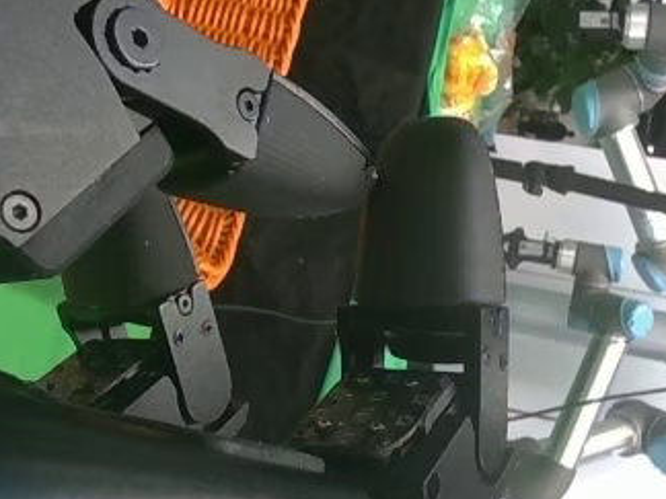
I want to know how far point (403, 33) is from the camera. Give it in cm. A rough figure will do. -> 109 centimetres
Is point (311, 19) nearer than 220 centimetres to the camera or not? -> yep
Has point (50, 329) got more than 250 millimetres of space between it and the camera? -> yep
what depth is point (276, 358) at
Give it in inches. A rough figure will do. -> 38 inches
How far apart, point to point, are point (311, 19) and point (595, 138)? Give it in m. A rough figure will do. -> 0.83 metres
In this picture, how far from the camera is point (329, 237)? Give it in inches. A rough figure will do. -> 40 inches
